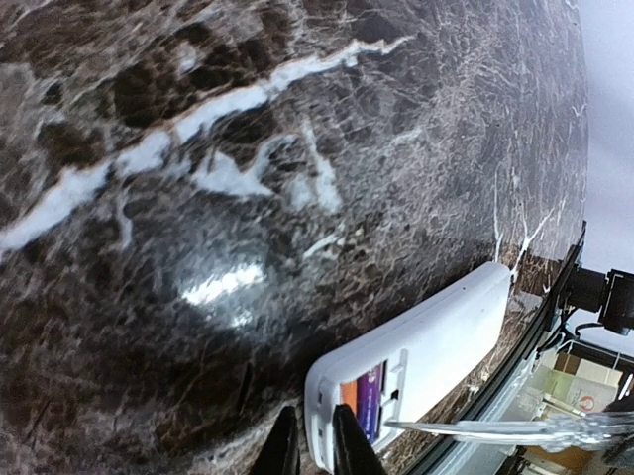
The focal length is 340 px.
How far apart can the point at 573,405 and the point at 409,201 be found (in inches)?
30.89

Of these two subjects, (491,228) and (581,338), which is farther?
(581,338)

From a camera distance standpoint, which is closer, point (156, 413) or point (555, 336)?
point (156, 413)

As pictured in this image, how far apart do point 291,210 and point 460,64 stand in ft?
0.351

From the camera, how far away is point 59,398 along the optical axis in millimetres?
58

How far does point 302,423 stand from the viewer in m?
0.109

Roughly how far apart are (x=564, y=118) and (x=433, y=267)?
0.295m

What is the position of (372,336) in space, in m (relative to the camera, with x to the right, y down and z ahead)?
(0.022, 0.034, 0.111)

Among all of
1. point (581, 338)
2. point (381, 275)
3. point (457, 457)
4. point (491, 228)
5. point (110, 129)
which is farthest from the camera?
point (581, 338)

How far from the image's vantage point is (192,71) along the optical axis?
6.5 centimetres

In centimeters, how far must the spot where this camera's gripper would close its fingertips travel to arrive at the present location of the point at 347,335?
3.1

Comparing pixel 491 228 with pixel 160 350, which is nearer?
pixel 160 350

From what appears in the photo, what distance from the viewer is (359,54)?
0.301 feet

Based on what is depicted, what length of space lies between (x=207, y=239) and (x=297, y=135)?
35mm

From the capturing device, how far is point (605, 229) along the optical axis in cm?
50.1

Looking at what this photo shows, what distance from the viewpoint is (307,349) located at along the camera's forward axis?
10.3cm

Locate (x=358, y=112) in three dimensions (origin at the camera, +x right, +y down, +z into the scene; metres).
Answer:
(0.015, -0.038, 0.096)

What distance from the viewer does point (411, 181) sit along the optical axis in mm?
118

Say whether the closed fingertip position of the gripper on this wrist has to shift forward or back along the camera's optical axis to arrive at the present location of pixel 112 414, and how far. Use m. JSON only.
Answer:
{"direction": "back", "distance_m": 0.026}

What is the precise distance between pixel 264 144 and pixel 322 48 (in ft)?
0.108

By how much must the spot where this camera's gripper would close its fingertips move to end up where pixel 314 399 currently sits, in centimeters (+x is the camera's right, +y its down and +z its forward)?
(-0.1, -0.4, 0.6)

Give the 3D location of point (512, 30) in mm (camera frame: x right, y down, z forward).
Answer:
(131, -134, 163)

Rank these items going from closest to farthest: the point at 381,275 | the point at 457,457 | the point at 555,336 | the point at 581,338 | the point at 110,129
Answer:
the point at 110,129, the point at 381,275, the point at 457,457, the point at 555,336, the point at 581,338

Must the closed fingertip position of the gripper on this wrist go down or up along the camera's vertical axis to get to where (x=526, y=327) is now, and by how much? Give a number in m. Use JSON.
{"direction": "down", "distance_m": 0.039}

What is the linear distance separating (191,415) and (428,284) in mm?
106

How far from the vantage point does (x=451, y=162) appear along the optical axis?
133mm

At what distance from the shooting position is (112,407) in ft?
0.219
